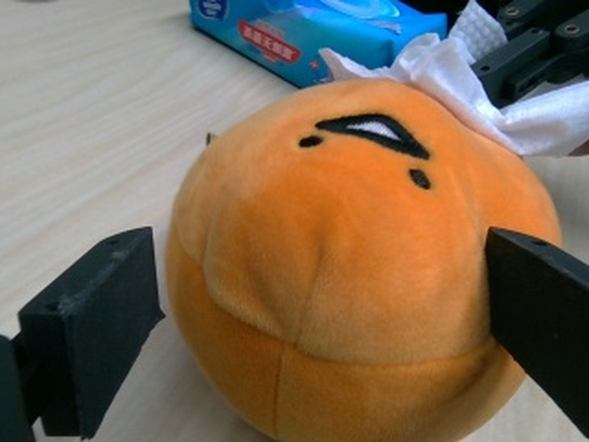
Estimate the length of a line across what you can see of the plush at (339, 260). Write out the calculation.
Real size ≈ 7.3 cm
Edges: (166, 260), (485, 260)
Apparent size = 485 - 166 = 319 px
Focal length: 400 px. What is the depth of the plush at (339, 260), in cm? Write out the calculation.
Depth = focal length · real size / apparent size = 400 · 7.3 / 319 = 9.2 cm
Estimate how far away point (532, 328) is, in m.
0.076
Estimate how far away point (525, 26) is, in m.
0.168
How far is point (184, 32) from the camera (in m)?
0.348
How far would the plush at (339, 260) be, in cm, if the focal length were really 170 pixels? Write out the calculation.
Depth = focal length · real size / apparent size = 170 · 7.3 / 319 = 3.9 cm
